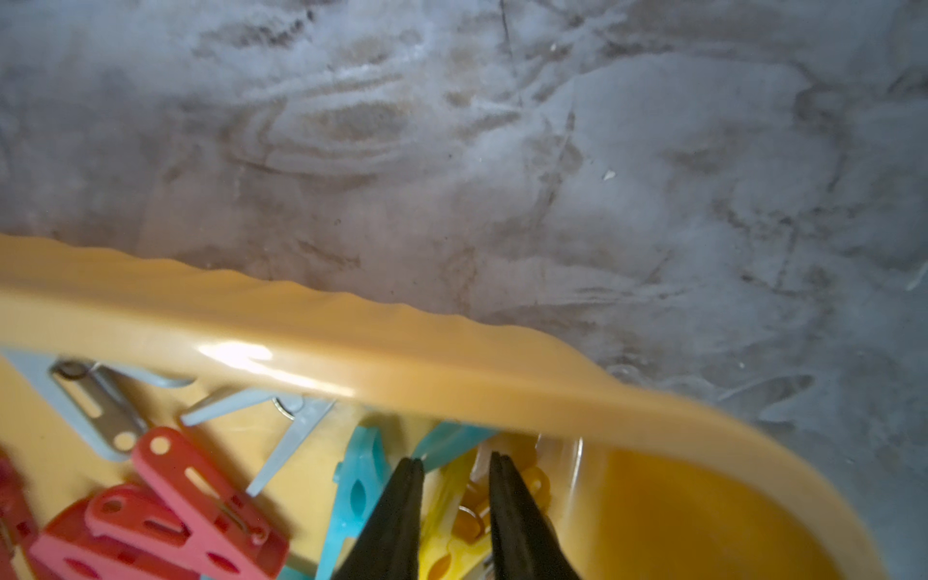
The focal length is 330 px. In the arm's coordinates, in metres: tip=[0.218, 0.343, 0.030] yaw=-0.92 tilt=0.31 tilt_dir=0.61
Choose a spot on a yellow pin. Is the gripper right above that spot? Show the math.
Yellow pin: at (446, 506)
Where the gripper would land: (459, 463)
Gap right in the image ≈ -0.004 m
Gap up in the image ≈ -0.012 m
Image right, in the arm's axes = (cos(yaw), sin(yaw)) = (cos(-0.92), sin(-0.92)) = (0.606, -0.796)
Image up, in the arm's axes = (-sin(yaw), cos(yaw)) = (0.796, 0.606)
Move = gap right × image right + gap up × image up = -0.004 × (0.606, -0.796) + (-0.012) × (0.796, 0.606) = (-0.012, -0.004) m
Goal = tip + move = (0.218, 0.343) + (-0.012, -0.004) = (0.206, 0.339) m
Length of the move = √((-0.012)² + (-0.004)²) = 0.013 m
Lined up (within 0.02 m)? 0.013 < 0.02, so yes
